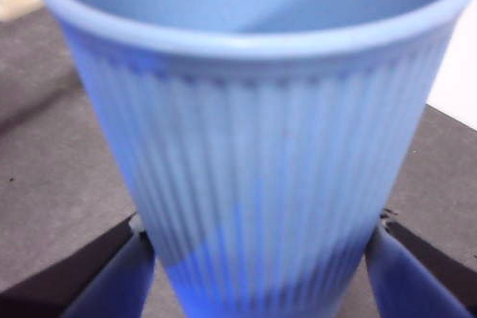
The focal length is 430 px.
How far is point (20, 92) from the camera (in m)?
0.469
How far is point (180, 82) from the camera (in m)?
0.055
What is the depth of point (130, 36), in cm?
5.3
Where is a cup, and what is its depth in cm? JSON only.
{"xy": [262, 145], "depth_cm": 6.1}
